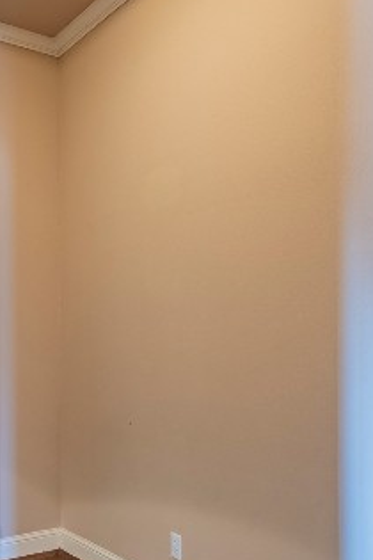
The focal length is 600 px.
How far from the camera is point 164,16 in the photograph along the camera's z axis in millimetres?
2919

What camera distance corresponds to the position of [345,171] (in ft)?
6.76

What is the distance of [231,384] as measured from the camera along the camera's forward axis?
243 centimetres

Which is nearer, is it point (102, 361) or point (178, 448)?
point (178, 448)

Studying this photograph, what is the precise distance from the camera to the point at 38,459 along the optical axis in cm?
346

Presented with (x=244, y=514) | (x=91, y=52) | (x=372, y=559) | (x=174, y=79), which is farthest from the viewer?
(x=91, y=52)

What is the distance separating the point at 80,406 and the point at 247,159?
70.7 inches

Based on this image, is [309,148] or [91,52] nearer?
[309,148]

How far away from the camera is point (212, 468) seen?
2.51m

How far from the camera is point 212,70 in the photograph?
2.62m

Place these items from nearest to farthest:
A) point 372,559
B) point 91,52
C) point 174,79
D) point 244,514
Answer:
point 372,559, point 244,514, point 174,79, point 91,52

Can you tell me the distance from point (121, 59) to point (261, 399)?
1.95 m

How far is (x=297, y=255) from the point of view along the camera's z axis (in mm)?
2200

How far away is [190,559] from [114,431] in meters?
0.81

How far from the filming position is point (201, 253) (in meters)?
2.62

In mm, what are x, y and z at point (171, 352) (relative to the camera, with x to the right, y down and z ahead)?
(-78, 349, 2769)

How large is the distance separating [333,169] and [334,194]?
0.09 m

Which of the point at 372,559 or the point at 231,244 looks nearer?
the point at 372,559

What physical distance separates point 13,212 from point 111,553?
2015 millimetres

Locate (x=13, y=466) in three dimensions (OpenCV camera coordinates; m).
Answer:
(-1.02, 1.10, 3.36)

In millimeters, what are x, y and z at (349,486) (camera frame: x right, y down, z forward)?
(534, 691, 1982)

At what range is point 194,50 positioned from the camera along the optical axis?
107 inches

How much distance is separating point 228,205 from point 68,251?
1419 mm
